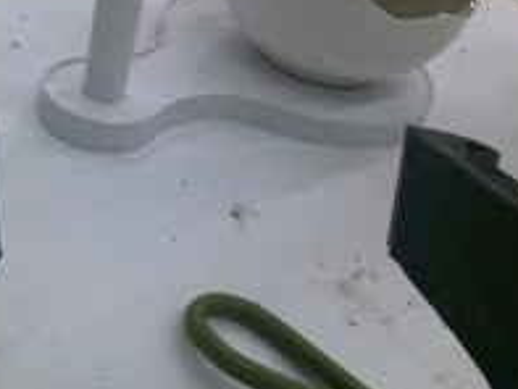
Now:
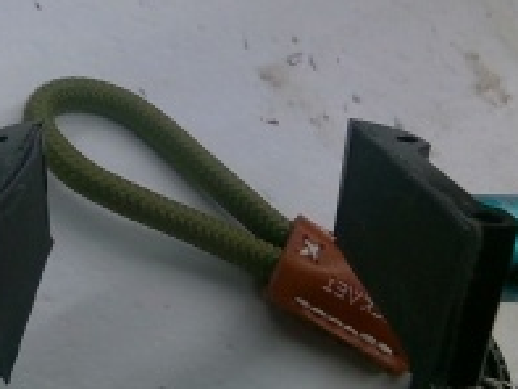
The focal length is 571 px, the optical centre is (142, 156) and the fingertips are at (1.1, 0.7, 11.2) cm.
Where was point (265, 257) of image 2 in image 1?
out of view
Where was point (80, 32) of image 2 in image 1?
[207, 258]
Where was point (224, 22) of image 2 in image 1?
[305, 247]
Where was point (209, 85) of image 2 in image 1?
[302, 295]
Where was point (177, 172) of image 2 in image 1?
[291, 361]
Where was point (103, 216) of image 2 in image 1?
out of view
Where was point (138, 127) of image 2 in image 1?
[260, 328]
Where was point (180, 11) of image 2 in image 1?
[272, 240]
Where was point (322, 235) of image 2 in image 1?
out of view
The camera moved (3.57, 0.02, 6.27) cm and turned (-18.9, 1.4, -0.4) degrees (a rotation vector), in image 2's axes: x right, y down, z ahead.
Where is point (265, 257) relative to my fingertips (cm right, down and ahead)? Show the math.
In image 1: out of view, so can't triangulate
Depth by eye ≈ 11.8 cm
Right of the camera = (x − centre x) × depth ÷ focal length = (265 − 142) × 11.8 ÷ 571 = 2.5 cm
Down from the camera = (y − centre y) × depth ÷ focal length = (257 − 156) × 11.8 ÷ 571 = 2.1 cm
Offset = (right, down, depth) − fingertips = (2.5, 2.1, 11.8) − (1.1, 0.7, 11.2) = (1.4, 1.4, 0.6) cm
Between the fingers? maybe
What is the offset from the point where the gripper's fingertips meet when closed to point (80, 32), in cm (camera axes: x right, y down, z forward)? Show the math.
In image 1: (207, 258)
Lens distortion: small
Corrected for the turn = (207, 258) rotated by (18.9, -1.4, 0.4) degrees = (192, 68)
Shift in x = 192 − 80 = 112 px
Pixels from centre = 192 − 142 = 50 px
Depth = (focal length × move right − pixels from centre × move ahead) ÷ shift = (571 × 3.57 − 50 × 6.27) ÷ 112 = (2038.47 − 313.5) ÷ 112 = 1724.97 ÷ 112 = 15.4 cm
Right of the camera = (x − centre x) × depth ÷ focal length = (80 − 142) × 15.4 ÷ 571 = -1.7 cm
Down from the camera = (y − centre y) × depth ÷ focal length = (32 − 156) × 15.4 ÷ 571 = -3.3 cm
Offset = (right, down, depth) − fingertips = (-1.7, -3.3, 15.4) − (1.1, 0.7, 11.2) = (-2.8, -4.0, 4.2) cm
Between the fingers? no
